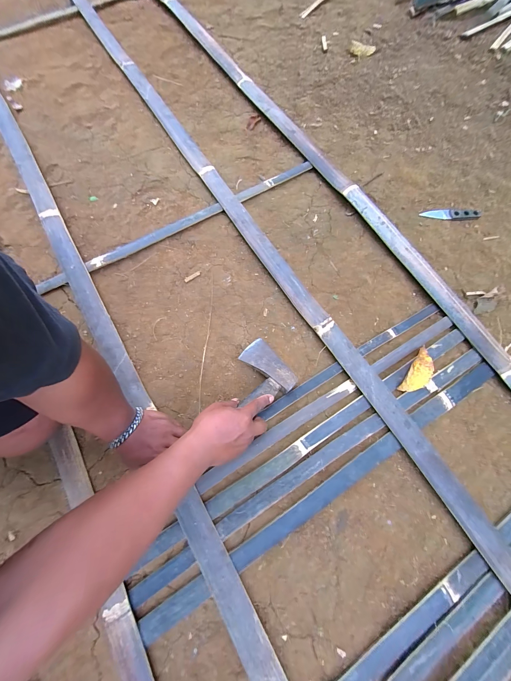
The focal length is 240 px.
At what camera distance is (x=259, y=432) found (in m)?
0.410

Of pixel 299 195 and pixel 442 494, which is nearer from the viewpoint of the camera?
pixel 442 494

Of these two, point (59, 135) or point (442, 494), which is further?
point (59, 135)

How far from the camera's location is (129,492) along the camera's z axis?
27.3 cm

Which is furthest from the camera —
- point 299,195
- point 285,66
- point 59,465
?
point 285,66

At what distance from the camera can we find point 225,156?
0.707m

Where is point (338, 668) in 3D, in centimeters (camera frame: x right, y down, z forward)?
(12.6, 49.5, 36.6)

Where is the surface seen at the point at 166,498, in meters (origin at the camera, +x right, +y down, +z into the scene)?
(-0.105, 0.188, 0.288)

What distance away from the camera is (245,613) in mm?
371

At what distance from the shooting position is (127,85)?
2.596 feet

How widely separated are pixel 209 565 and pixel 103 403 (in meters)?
0.314

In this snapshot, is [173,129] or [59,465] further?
[173,129]

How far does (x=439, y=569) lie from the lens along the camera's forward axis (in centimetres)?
41.3

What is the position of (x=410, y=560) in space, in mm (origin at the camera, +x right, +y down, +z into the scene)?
(266, 378, 417)

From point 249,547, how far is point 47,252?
2.557ft

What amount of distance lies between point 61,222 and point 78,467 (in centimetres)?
55.9

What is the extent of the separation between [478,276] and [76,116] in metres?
1.222

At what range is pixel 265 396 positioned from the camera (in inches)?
17.67

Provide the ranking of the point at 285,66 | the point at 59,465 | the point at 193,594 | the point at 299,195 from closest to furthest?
1. the point at 193,594
2. the point at 59,465
3. the point at 299,195
4. the point at 285,66

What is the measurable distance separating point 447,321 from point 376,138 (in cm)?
60.0

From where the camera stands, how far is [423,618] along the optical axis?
0.381m

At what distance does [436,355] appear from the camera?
51.9 centimetres

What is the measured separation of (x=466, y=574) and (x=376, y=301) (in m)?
0.512
